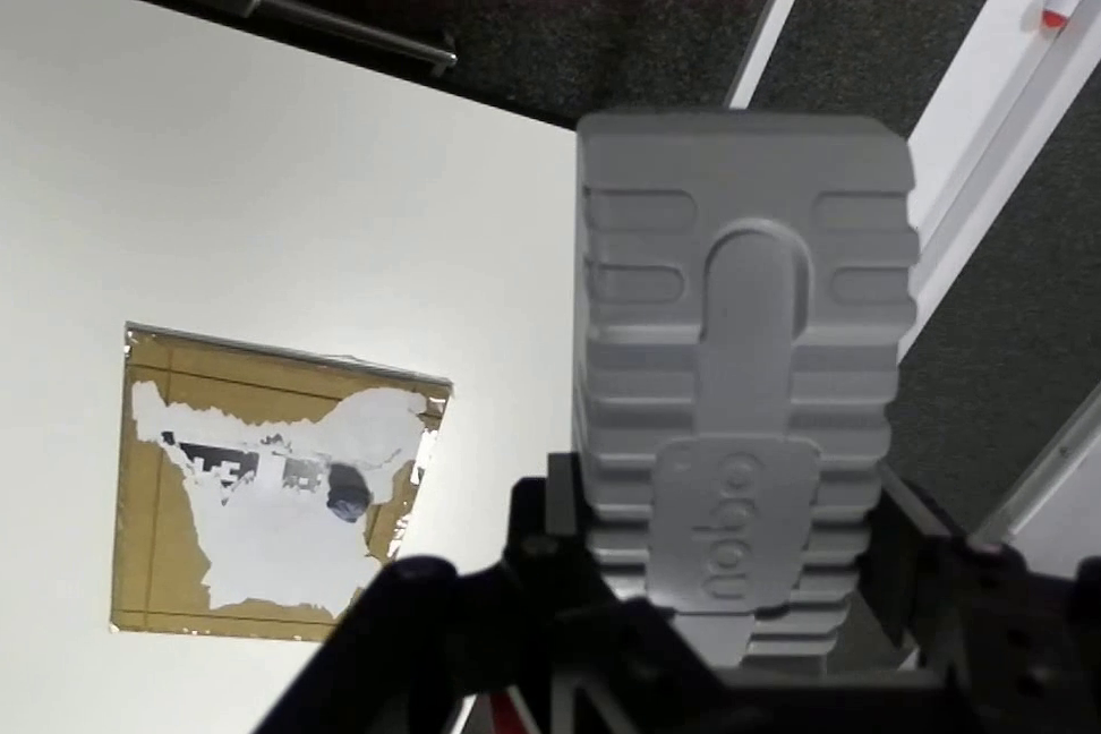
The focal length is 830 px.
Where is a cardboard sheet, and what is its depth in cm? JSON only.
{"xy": [156, 532], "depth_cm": 58.6}
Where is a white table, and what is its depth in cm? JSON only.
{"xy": [19, 228], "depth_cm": 44.7}
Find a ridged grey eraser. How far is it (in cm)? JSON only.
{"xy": [749, 374], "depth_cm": 13.8}
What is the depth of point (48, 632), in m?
0.626
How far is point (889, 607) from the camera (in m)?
0.150
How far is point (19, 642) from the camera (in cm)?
62.7
